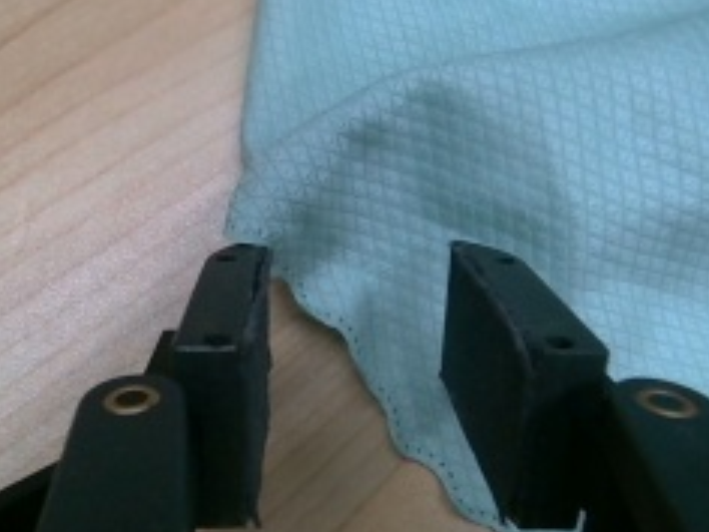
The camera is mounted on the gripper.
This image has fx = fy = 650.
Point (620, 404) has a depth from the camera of 7.1 cm.
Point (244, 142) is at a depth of 12.4 cm.
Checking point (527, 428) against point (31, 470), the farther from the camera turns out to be point (31, 470).
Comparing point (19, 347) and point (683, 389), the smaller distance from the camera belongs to point (683, 389).
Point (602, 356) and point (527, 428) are 1.1 cm apart.
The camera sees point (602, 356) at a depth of 7.3 cm.
